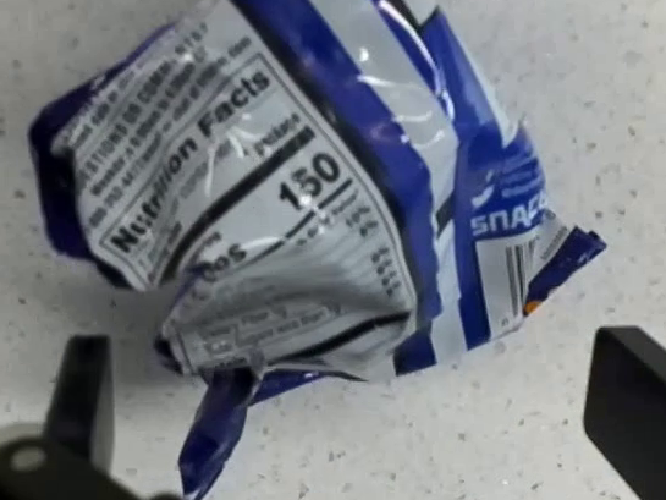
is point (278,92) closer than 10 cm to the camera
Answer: No
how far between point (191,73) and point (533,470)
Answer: The actual distance between point (191,73) and point (533,470) is close to 18.1 cm.
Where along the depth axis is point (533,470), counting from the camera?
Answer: Measured from the camera, point (533,470) is 28.2 cm away.
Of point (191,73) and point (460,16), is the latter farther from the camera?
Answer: Yes
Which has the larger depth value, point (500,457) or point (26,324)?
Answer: Depth comparison of point (500,457) and point (26,324): the farther is point (500,457).
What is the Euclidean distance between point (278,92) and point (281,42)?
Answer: The distance from point (278,92) to point (281,42) is 0.8 cm.
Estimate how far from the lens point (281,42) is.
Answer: The image puts point (281,42) at a depth of 15.3 cm.
